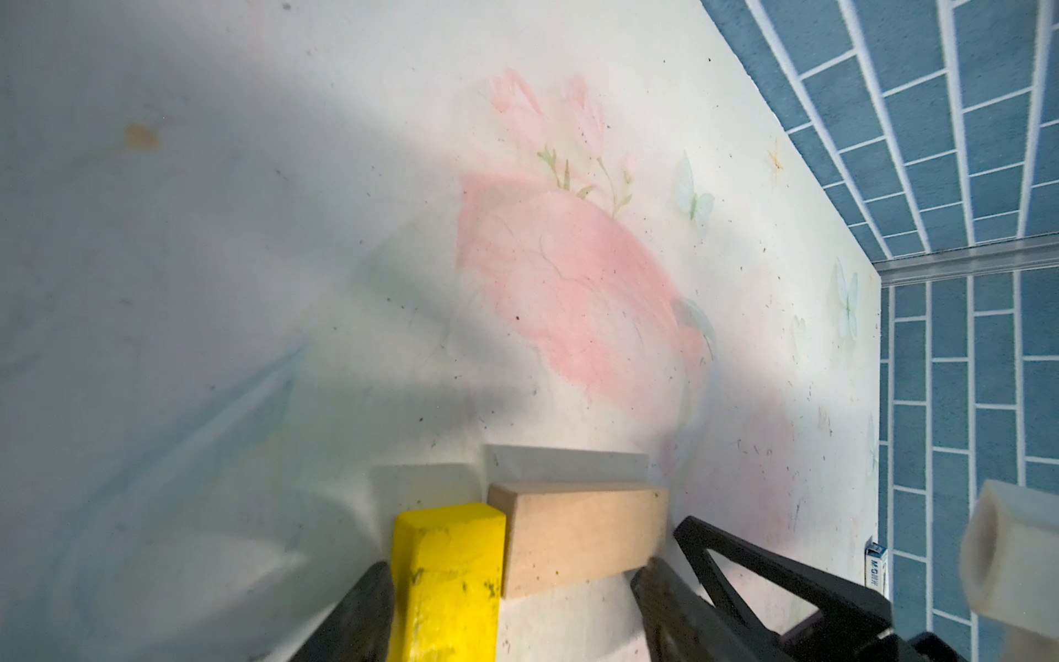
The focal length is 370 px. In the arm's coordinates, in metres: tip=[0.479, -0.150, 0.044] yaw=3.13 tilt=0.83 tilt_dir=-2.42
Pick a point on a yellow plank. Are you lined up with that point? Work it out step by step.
Yellow plank: at (445, 572)
Where the gripper would land if lowered straight down: (482, 543)
Offset right in the picture ≈ -0.012 m
Offset up in the picture ≈ -0.004 m
Picture right, in the arm's axes = (cos(yaw), sin(yaw)) = (cos(3.13), sin(3.13)) = (-1.000, 0.012)
Picture up, in the arm's axes = (-sin(yaw), cos(yaw)) = (-0.012, -1.000)
Move = offset right · picture right + offset up · picture up = -0.012 · (-1.000, 0.012) + (-0.004) · (-0.012, -1.000) = (0.012, 0.004) m
Goal = tip + move = (0.479, -0.150) + (0.012, 0.004) = (0.491, -0.146) m
Length of the move = √(0.012² + 0.004²) = 0.013 m
Lined up (within 0.02 m)? 0.013 < 0.02, so yes
